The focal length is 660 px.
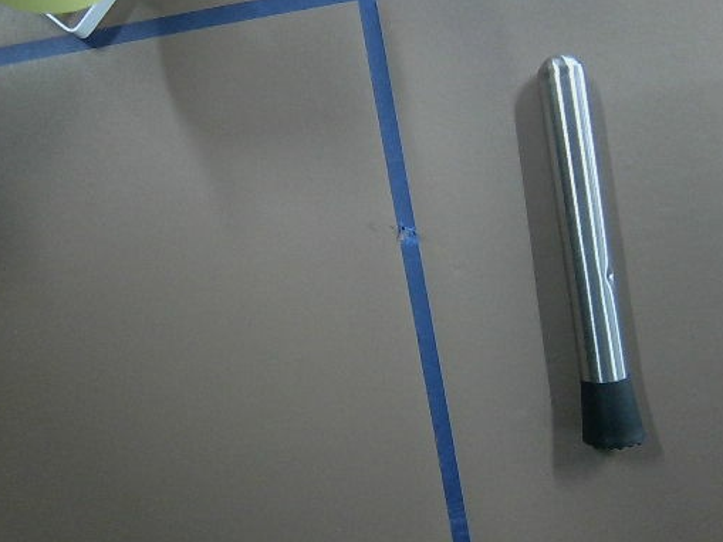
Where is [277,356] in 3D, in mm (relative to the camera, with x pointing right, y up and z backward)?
(-47, -48, -368)

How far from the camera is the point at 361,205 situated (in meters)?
0.361

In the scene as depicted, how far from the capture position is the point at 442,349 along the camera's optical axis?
370 mm

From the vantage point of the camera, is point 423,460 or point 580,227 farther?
point 423,460

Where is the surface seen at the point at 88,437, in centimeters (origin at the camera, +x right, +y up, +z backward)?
(-15.2, -9.3, -36.9)

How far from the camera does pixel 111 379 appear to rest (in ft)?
1.202

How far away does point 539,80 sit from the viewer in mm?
352

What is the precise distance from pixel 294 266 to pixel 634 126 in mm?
201

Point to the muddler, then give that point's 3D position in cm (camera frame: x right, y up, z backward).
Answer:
(584, 264), at (11.7, 0.3, -34.9)

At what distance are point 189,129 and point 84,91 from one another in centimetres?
6.0

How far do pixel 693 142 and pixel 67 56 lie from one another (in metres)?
0.344

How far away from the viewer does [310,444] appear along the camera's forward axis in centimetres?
37.2

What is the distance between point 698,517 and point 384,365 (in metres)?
0.199

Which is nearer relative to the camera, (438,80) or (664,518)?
(438,80)

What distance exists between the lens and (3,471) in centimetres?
36.9

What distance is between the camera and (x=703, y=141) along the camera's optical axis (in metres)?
0.363

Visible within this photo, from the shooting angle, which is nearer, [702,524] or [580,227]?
[580,227]

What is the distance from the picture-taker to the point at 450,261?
14.39 inches
